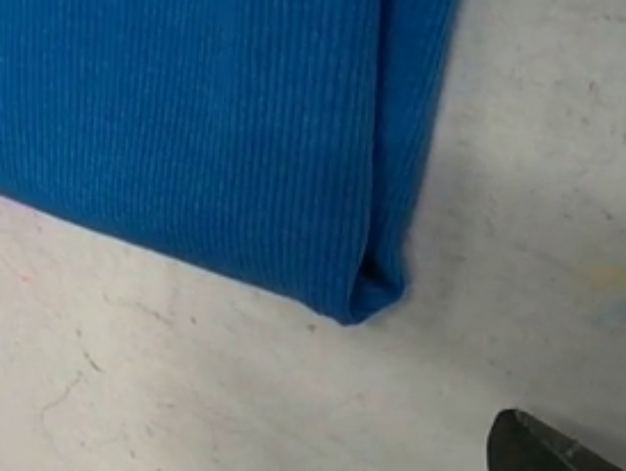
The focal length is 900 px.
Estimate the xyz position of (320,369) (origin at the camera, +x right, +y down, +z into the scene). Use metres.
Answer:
(0.002, 0.027, 0.180)

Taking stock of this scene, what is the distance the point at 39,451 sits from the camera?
0.833 ft

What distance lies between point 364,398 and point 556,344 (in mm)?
43

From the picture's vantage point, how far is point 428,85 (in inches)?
5.63

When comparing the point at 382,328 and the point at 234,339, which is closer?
the point at 382,328

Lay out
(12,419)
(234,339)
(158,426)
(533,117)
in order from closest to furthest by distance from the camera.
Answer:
(533,117) → (234,339) → (158,426) → (12,419)

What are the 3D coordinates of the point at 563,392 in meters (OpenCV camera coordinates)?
(0.042, 0.026, 0.150)

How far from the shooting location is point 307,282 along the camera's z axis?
15.4 cm

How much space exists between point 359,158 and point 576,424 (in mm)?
57

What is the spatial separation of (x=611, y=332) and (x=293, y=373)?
6.8 centimetres

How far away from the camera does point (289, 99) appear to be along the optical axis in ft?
0.482

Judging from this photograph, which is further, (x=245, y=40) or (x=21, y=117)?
(x=21, y=117)

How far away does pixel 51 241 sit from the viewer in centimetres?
22.1

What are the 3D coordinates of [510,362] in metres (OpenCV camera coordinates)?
(0.034, 0.022, 0.154)

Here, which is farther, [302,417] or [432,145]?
[302,417]

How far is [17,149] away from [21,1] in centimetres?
2.8

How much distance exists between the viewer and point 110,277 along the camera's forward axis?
21.2 cm

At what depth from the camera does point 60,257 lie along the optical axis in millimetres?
221

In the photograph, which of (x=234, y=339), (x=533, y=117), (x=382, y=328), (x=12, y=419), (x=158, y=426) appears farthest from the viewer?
(x=12, y=419)

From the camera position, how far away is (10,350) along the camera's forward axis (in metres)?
0.247

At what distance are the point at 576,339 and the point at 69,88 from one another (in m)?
0.100

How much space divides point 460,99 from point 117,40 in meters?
0.060

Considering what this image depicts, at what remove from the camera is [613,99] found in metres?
0.133
